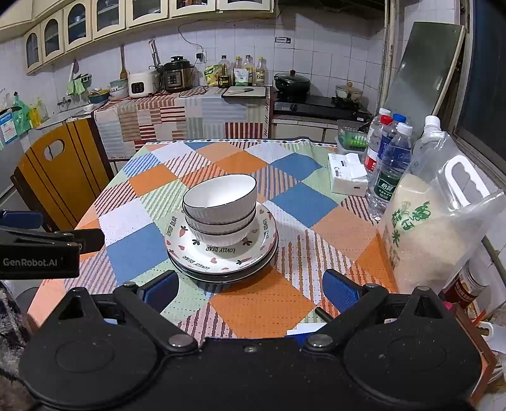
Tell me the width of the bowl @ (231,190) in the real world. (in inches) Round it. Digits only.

4

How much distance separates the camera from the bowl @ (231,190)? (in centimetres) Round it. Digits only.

35

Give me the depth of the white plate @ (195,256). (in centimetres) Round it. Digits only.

37

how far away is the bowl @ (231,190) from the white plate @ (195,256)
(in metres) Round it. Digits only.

0.12

